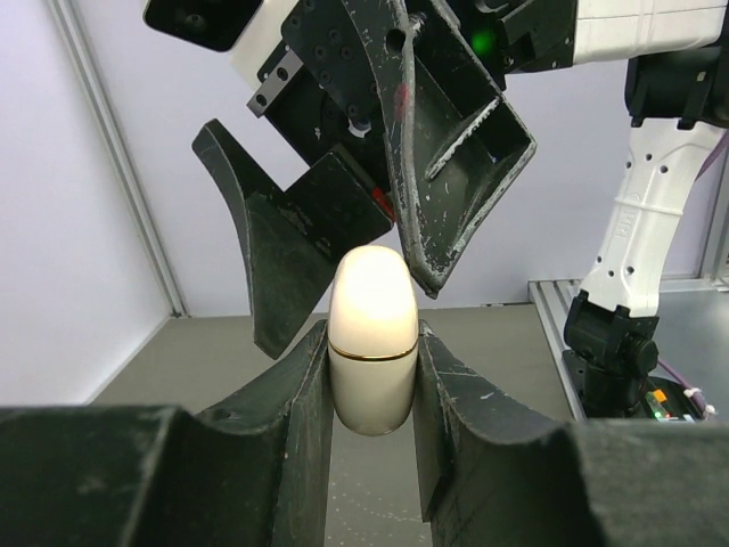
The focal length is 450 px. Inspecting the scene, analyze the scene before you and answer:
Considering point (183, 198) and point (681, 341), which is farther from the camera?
point (183, 198)

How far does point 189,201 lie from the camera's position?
0.851 m

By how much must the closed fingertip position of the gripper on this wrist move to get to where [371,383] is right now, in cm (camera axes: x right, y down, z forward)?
(-0.1, 0.7, -4.1)

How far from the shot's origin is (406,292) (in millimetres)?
112

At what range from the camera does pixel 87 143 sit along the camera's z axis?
0.759 m

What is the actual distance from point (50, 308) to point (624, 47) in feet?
2.606

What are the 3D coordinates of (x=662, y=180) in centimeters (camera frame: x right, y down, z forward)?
(28.0, -9.0, 42.2)

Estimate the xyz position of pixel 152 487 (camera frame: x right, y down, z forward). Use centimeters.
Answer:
(-1.7, 1.6, 3.4)

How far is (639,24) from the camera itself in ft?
1.073

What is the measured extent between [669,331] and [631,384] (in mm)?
233

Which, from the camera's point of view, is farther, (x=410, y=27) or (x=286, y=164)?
(x=286, y=164)

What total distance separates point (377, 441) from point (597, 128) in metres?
0.582

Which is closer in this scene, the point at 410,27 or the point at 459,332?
the point at 410,27

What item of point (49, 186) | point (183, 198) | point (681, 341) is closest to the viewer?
point (681, 341)

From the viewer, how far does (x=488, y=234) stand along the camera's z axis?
2.636ft

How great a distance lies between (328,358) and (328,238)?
0.451 ft

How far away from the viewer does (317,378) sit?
0.098 metres

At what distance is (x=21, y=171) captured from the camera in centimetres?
63.9

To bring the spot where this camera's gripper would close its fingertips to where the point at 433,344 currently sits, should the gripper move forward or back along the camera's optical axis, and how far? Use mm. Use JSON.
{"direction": "back", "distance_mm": 28}

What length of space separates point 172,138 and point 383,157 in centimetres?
70.8

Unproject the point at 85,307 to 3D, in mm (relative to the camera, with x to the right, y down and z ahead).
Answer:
(-477, 55, 739)

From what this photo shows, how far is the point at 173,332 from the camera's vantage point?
86.6 cm

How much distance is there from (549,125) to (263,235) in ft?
2.086

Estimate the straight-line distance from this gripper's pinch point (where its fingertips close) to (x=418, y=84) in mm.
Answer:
89

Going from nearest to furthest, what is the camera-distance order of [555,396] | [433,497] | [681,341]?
[433,497] < [555,396] < [681,341]

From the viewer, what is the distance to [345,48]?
0.179 metres

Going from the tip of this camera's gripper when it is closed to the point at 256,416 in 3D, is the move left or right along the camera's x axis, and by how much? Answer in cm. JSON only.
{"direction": "left", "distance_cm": 2.0}
